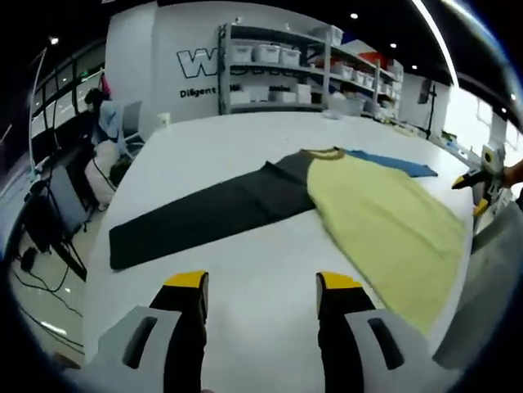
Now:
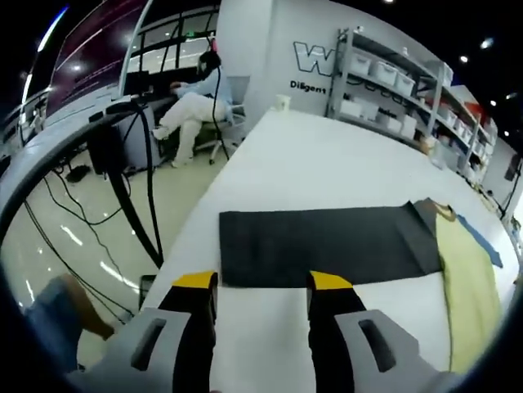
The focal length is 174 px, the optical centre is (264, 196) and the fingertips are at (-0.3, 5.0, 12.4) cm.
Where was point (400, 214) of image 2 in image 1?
[256, 176]
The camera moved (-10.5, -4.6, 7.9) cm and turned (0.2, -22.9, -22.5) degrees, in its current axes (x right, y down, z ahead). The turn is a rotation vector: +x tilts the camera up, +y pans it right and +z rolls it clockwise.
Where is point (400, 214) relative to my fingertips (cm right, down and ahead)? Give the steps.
In image 1: (256, 176)
Lens distortion: too large to triangulate
Depth ≈ 23.6 cm
Right of the camera ≈ 24.0 cm
Down from the camera ≈ 3.2 cm
Offset = (right, down, depth) − fingertips = (24.0, 3.2, 23.6) − (-0.3, 5.0, 12.4) = (24.3, -1.8, 11.2) cm
Between the fingers? no
